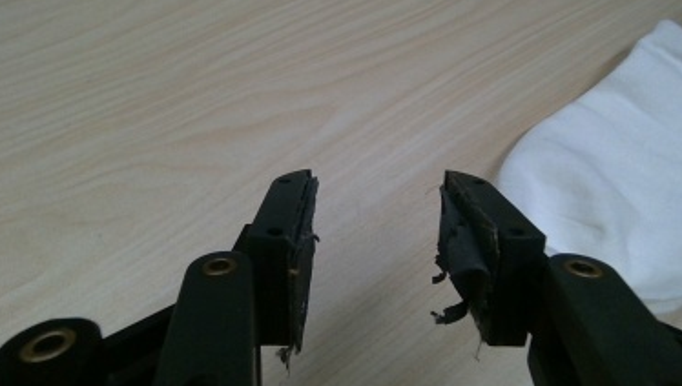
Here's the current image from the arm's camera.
Which is more close to camera, the spot at pixel (x=148, y=6) or the sock at pixel (x=639, y=203)?
Answer: sock at pixel (x=639, y=203)
hey which is further back, the spot at pixel (x=635, y=195) or the spot at pixel (x=81, y=51)
Answer: spot at pixel (x=81, y=51)
How far does the camera sit from the spot at pixel (x=205, y=168) in centimetres? Leave out the unit.
Answer: 16.4
